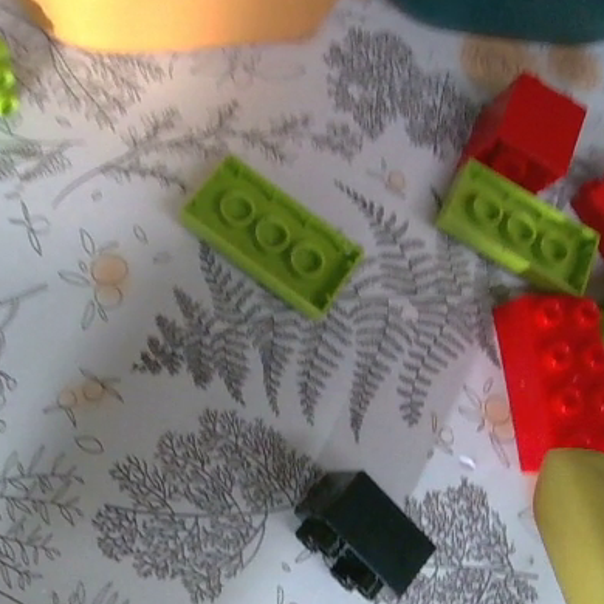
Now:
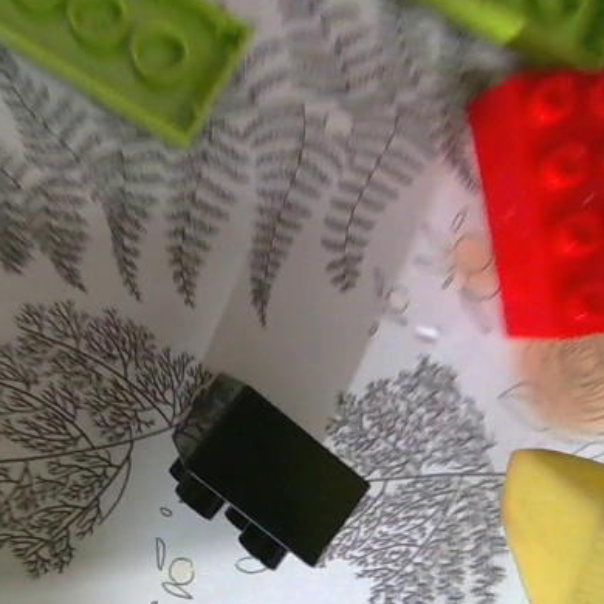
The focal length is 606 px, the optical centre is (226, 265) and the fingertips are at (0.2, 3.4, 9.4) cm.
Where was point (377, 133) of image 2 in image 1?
[434, 322]
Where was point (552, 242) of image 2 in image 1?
[550, 404]
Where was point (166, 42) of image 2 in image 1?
[311, 254]
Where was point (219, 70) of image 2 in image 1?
[342, 275]
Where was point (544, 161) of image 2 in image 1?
[544, 351]
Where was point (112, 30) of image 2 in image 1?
[279, 243]
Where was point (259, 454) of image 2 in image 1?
[368, 515]
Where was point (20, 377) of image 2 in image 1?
[198, 457]
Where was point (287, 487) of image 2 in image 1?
[385, 539]
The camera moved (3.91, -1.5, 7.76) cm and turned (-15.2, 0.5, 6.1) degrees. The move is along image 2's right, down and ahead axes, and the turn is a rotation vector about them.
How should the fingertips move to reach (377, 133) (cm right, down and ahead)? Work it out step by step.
Same point in image 1: (434, 322)
Lens distortion: small
With the camera's turn undone = (434, 322) rotated by (15.2, -0.5, -6.1) degrees = (427, 138)
Disparity in x = 427 - 377 = 50 px
Pixels from centre = 427 - 226 = 201 px
Depth = (focal length · move right - pixels from centre · move ahead) / disparity = (606 · 3.91 - 201 · 7.76) / 50 = (2369.46 - 1559.76) / 50 = 809.7 / 50 = 16.2 cm
Right of the camera = (x - centre x) · depth / focal length = (377 - 226) · 16.2 / 606 = 4.0 cm
Down from the camera = (y - centre y) · depth / focal length = (133 - 265) · 16.2 / 606 = -3.5 cm
Offset = (right, down, depth) - fingertips = (4.0, -3.5, 16.2) - (0.2, 3.4, 9.4) = (3.8, -6.9, 6.8) cm
Is that point where the fingertips would close? no
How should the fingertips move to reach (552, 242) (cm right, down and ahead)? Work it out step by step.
Same point in image 1: (550, 404)
Lens distortion: small
With the camera's turn undone = (550, 404) rotated by (15.2, -0.5, -6.1) degrees = (542, 207)
Disparity in y = 207 - 242 = -35 px
Pixels from centre = 207 - 265 = -58 px
Depth = (focal length · move down - pixels from centre · move ahead) / disparity = (606 · (-1.5) - (-58) · 7.76) / (-35) = (-909 - (-450.08)) / (-35) = -458.92 / (-35) = 13.1 cm
Right of the camera = (x - centre x) · depth / focal length = (552 - 226) · 13.1 / 606 = 7.0 cm
Down from the camera = (y - centre y) · depth / focal length = (242 - 265) · 13.1 / 606 = -0.5 cm
Offset = (right, down, depth) - fingertips = (7.0, -0.5, 13.1) - (0.2, 3.4, 9.4) = (6.8, -3.9, 3.7) cm
Is that point where the fingertips would close? no
